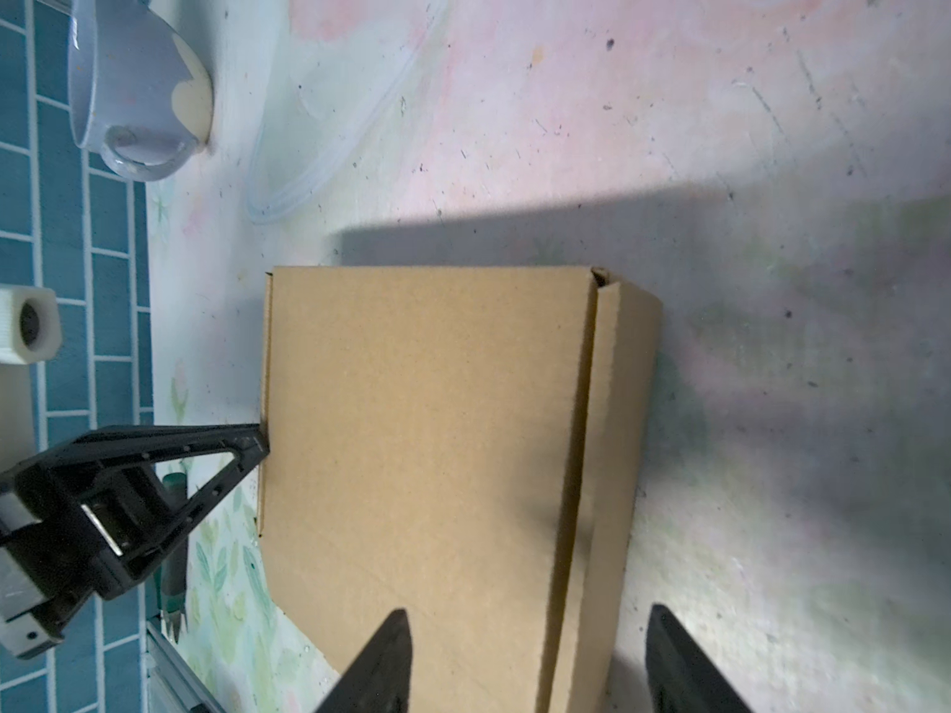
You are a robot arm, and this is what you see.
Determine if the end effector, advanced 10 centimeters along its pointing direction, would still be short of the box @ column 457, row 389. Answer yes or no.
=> No
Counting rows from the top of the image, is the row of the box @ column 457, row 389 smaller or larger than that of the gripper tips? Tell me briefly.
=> The row number is smaller for the box @ column 457, row 389.
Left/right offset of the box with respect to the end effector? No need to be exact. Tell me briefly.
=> Best guess: 2 centimeters to the left.
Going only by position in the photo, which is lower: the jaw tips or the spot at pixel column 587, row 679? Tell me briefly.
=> In the photo, the spot at pixel column 587, row 679 appears lower than the jaw tips.
